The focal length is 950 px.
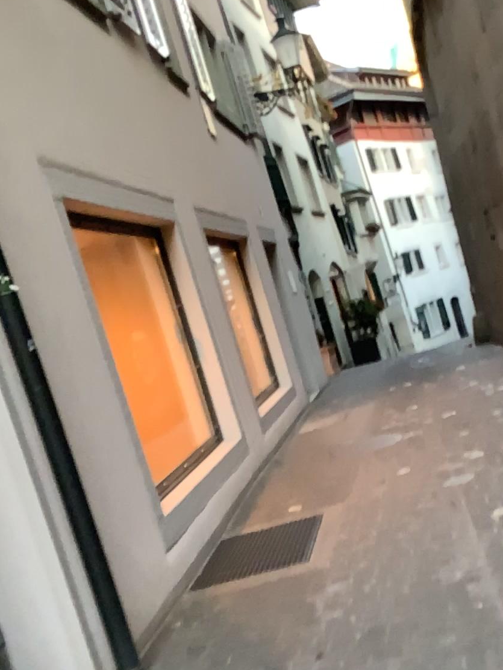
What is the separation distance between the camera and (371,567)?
4.31 meters

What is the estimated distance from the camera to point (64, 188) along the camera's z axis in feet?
16.4

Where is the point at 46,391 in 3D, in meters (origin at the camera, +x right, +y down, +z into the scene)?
(-0.82, 0.23, 3.86)

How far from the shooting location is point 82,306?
15.1 ft

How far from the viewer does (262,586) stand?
4.54 meters

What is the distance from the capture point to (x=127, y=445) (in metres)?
4.67

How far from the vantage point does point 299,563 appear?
15.6 feet

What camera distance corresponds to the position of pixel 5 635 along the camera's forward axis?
12.0ft

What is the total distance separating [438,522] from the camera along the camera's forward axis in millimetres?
4691

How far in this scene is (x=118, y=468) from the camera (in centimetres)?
451
